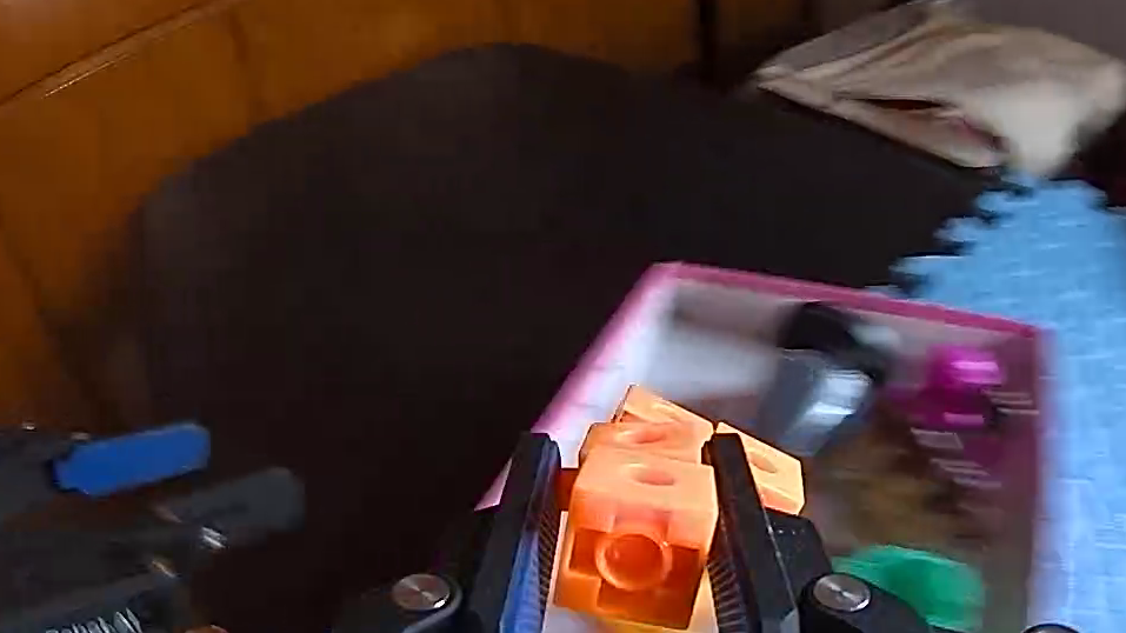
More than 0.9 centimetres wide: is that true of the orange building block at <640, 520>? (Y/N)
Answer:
Y
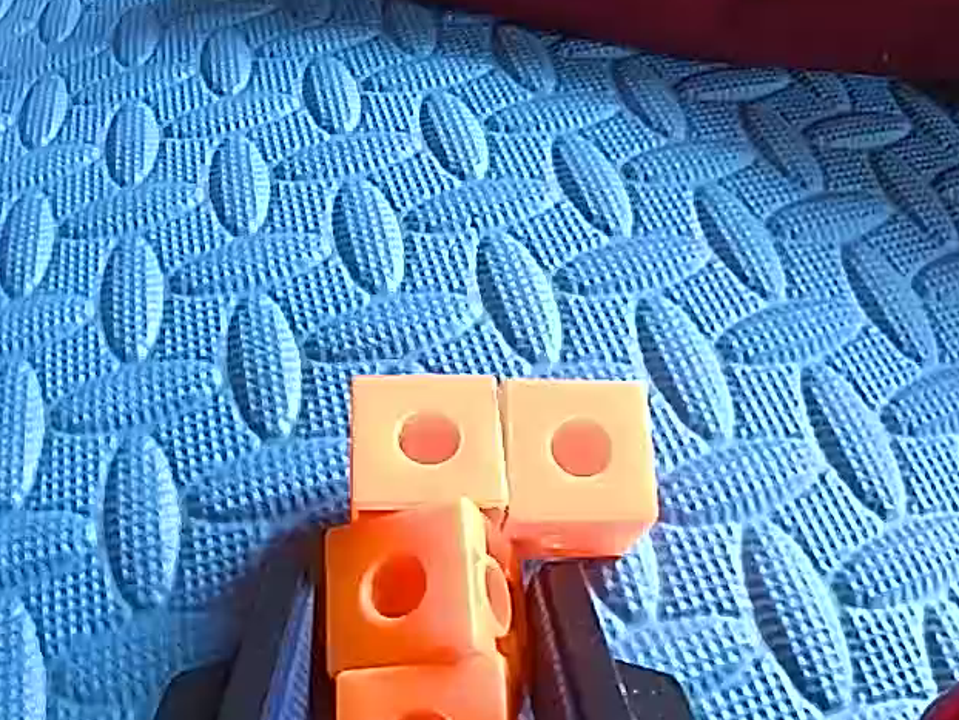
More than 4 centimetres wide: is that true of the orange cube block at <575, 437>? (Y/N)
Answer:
N
